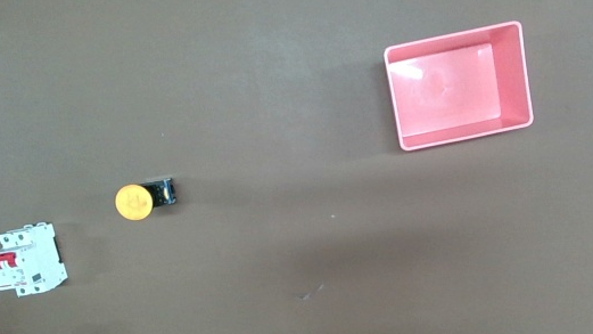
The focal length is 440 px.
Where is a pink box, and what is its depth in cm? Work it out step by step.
Pixel: (459, 84)
Edge pixels: (393, 99), (526, 73)
Span in pixels = √((526 - 393)² + (99 - 73)²) = 136 px
Real span ≈ 14.9 cm
Depth = focal length · real span / span in pixels = 440 · 14.9 / 136 = 48.2 cm
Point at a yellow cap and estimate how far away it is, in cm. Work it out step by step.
Pixel: (134, 204)
Edge pixels: (115, 202), (151, 202)
Span in pixels = 151 - 115 = 36 px
Real span ≈ 3.8 cm
Depth = focal length · real span / span in pixels = 440 · 3.8 / 36 = 46.4 cm
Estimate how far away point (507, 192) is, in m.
0.55
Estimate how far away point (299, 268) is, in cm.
56.8
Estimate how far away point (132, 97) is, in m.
0.52
